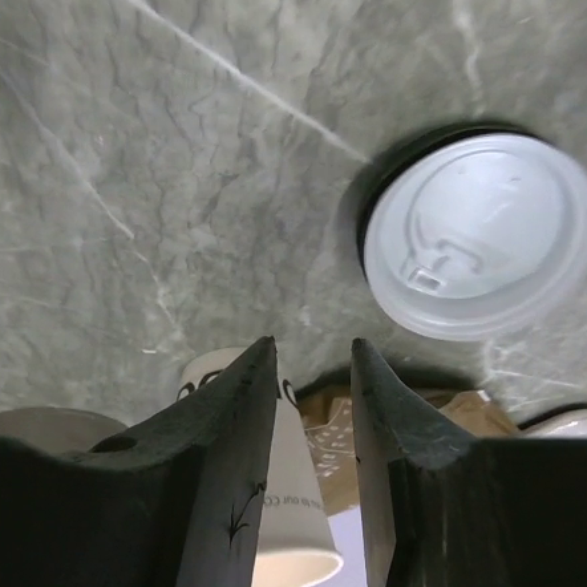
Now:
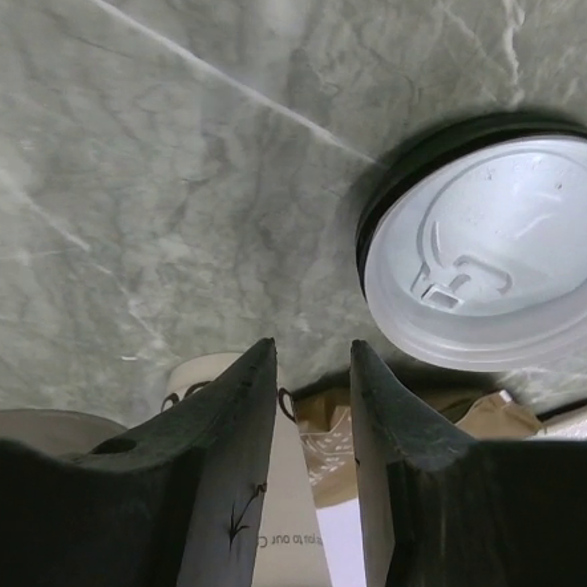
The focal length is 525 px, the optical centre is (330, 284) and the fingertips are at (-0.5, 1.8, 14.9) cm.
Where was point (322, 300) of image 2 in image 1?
[323, 293]
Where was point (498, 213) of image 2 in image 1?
[469, 202]
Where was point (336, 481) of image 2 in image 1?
[333, 487]
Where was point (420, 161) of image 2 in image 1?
[405, 157]
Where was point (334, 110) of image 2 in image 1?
[340, 118]
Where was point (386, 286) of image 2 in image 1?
[381, 269]
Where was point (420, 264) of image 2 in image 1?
[407, 250]
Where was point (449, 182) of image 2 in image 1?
[429, 176]
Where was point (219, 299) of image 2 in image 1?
[236, 290]
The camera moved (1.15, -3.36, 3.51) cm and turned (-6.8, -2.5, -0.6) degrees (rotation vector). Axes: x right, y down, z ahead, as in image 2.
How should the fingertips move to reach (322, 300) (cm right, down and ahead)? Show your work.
Same point in image 1: (323, 293)
Lens distortion: small
With the camera's turn undone = (323, 293) rotated by (6.8, 2.5, 0.6) degrees = (346, 231)
Disparity in y = 231 - 300 = -69 px
Pixels from centre = 231 - 284 = -53 px
Depth = (focal length × move down - pixels from centre × move ahead) / disparity = (525 × (-3.36) - (-53) × 3.51) / (-69) = (-1764 - (-186.03)) / (-69) = -1577.97 / (-69) = 22.9 cm
Right of the camera = (x - centre x) × depth / focal length = (322 - 330) × 22.9 / 525 = -0.3 cm
Down from the camera = (y - centre y) × depth / focal length = (300 - 284) × 22.9 / 525 = 0.7 cm
From the fingertips = (right, down, depth) - fingertips = (-0.3, 0.7, 22.9) - (-0.5, 1.8, 14.9) = (0.2, -1.1, 8.0) cm
Between the fingers? no
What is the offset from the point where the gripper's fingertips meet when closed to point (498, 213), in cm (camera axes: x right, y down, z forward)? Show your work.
Same point in image 1: (469, 202)
Lens distortion: small
With the camera's turn undone = (469, 202) rotated by (6.8, 2.5, 0.6) degrees = (499, 137)
Disparity in y = 137 - 213 = -76 px
Pixels from centre = 137 - 284 = -147 px
Depth = (focal length × move down - pixels from centre × move ahead) / disparity = (525 × (-3.36) - (-147) × 3.51) / (-76) = (-1764 - (-515.97)) / (-76) = -1248.03 / (-76) = 16.4 cm
Right of the camera = (x - centre x) × depth / focal length = (498 - 330) × 16.4 / 525 = 5.2 cm
Down from the camera = (y - centre y) × depth / focal length = (213 - 284) × 16.4 / 525 = -2.2 cm
From the fingertips = (right, down, depth) - fingertips = (5.2, -2.2, 16.4) - (-0.5, 1.8, 14.9) = (5.7, -4.0, 1.5) cm
Between the fingers? no
